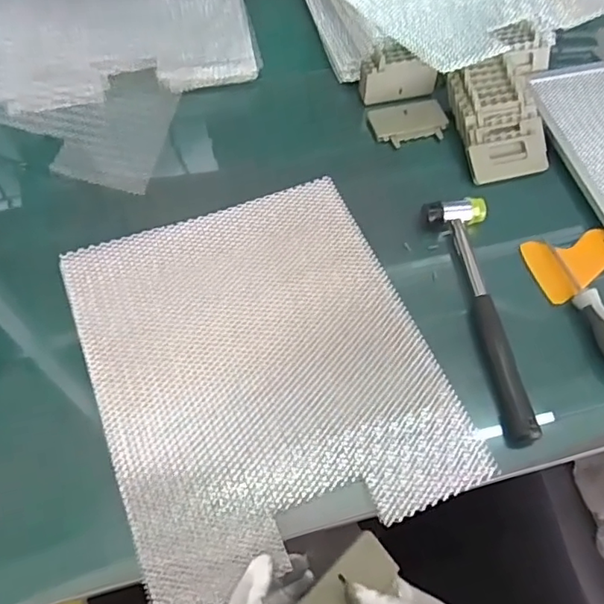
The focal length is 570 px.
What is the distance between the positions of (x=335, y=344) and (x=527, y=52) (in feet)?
1.39

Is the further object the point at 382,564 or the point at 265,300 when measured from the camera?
the point at 265,300

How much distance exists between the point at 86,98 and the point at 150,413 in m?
0.36

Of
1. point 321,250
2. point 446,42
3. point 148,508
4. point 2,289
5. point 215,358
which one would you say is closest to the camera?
point 148,508

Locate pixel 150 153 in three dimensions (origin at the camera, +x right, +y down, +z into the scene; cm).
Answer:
(-15.4, -15.0, 58.4)

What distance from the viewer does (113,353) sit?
48.4 cm

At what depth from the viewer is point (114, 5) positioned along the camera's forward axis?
0.65 metres

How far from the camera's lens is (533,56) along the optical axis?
25.57 inches

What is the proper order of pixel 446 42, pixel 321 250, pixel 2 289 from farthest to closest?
pixel 2 289, pixel 446 42, pixel 321 250

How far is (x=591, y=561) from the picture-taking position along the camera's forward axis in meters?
1.08

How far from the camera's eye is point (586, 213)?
595 mm

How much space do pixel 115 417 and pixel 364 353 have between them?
0.21 meters

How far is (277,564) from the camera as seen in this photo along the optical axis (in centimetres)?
41.9

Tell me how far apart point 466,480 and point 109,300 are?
337mm

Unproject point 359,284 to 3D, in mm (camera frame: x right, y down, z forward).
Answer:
(54, -16, 526)

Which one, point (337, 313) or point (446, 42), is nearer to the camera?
point (337, 313)

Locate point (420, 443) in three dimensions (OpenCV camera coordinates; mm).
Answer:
(97, 115, 459)

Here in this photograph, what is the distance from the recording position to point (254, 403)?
0.47 metres

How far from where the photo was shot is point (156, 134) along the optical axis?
58.8 centimetres

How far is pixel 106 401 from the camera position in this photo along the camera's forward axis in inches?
18.09

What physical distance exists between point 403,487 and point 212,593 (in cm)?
16.1

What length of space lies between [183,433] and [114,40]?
0.45m

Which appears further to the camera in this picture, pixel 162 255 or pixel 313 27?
pixel 313 27
